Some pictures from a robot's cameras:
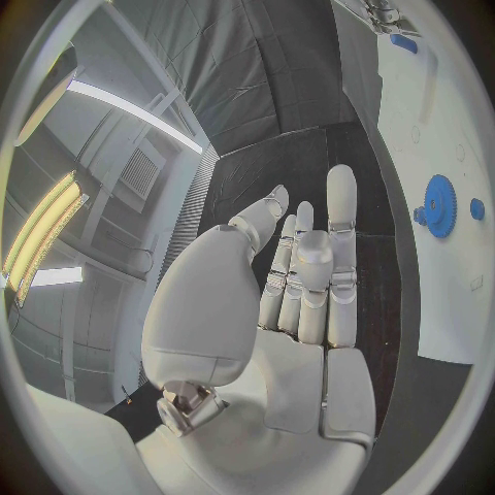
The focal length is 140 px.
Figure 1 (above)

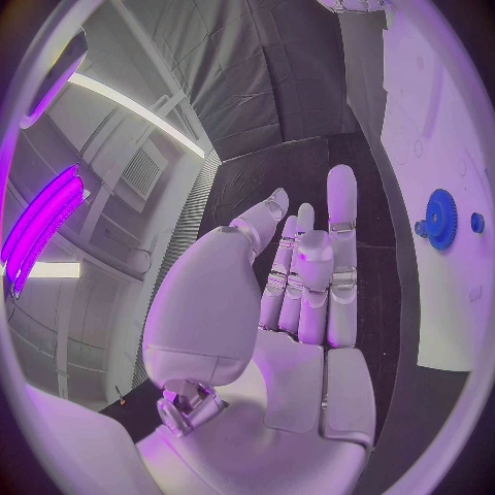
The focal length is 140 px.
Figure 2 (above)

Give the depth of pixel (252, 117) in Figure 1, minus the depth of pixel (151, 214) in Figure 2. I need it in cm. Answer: -56.9 centimetres
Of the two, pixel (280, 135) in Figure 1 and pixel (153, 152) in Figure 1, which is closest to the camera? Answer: pixel (280, 135) in Figure 1
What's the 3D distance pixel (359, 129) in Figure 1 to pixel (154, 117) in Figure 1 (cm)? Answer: 190.7 centimetres
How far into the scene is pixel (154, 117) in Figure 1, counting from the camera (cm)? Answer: 101.9 centimetres
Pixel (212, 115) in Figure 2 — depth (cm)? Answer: 109.4 centimetres
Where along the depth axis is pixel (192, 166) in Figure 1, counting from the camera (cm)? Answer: 189.9 centimetres
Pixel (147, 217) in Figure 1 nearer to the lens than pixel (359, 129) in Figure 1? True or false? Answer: false
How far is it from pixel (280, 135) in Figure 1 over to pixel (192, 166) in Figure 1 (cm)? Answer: 139.8 centimetres
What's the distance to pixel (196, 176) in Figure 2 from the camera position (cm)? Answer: 172.8 centimetres
